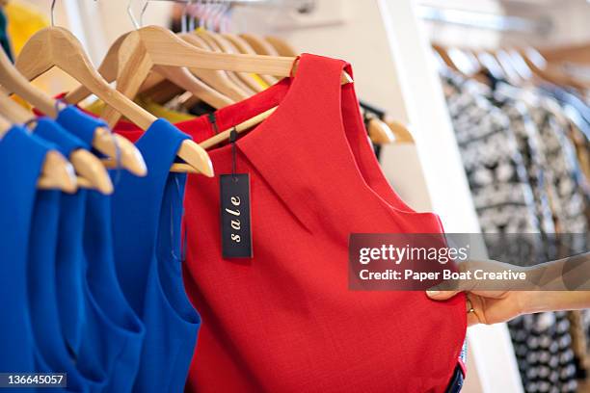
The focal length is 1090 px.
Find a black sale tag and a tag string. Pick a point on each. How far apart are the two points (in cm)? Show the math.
Black sale tag: pixel (235, 216), depth ≈ 131.8 cm
Tag string: pixel (233, 152), depth ≈ 132.5 cm
Offset across the image ≈ 7.8 cm
Depth offset = 132.5 − 131.8 = 0.7 cm
Total distance = √(offset across the image² + depth offset²) = √(7.8² + 0.7²) = 7.8 cm
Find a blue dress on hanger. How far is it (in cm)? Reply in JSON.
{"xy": [68, 241], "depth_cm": 109.0}
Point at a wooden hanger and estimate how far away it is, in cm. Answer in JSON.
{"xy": [213, 61], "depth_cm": 133.9}
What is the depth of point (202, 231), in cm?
132.3
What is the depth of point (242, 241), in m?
1.31
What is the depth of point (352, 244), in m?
1.31
